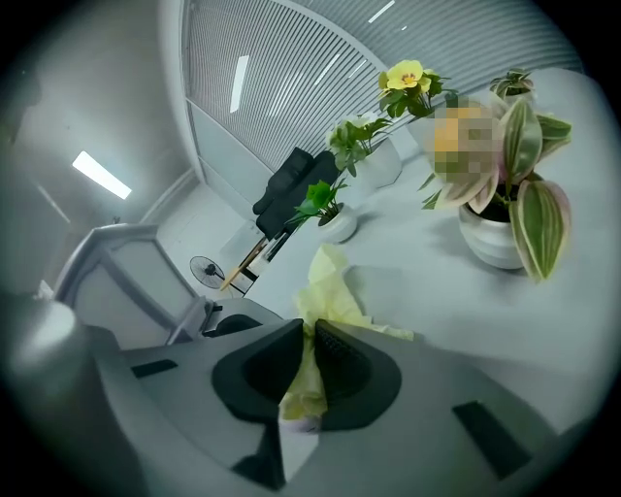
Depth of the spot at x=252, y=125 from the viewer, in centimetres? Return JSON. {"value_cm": 89.0}
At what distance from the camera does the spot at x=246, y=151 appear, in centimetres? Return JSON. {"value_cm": 119.9}
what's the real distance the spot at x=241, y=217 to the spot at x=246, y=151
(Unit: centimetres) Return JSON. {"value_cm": 229.2}
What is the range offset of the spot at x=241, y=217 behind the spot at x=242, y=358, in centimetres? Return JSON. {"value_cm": 320.1}
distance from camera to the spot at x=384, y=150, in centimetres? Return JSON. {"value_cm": 20.6}
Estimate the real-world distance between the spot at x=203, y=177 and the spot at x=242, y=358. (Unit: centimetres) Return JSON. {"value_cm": 361.2}
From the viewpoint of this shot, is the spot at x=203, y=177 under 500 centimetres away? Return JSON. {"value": true}
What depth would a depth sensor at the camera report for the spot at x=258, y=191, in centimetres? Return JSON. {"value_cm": 173.5}
